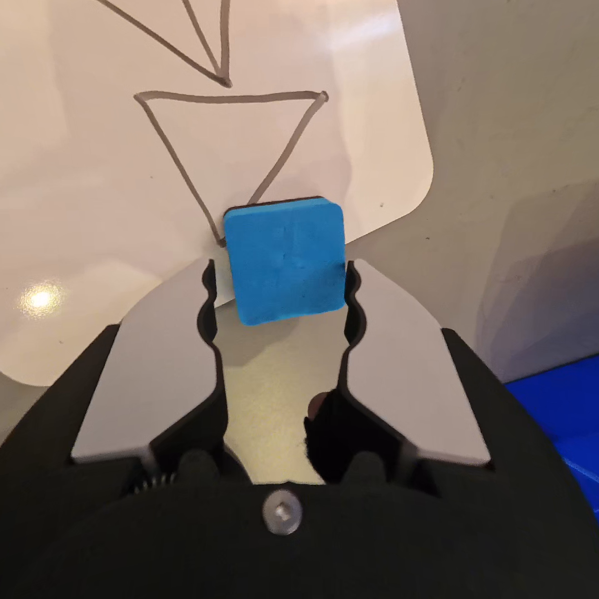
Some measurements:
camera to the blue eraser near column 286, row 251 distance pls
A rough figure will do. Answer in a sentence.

The blue eraser near column 286, row 251 sits about 14 cm away.

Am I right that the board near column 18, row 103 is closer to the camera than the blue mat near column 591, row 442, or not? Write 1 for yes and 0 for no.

1

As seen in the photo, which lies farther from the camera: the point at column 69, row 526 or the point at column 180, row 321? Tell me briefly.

Looks like the point at column 180, row 321.

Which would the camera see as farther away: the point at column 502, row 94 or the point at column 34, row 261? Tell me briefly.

the point at column 502, row 94

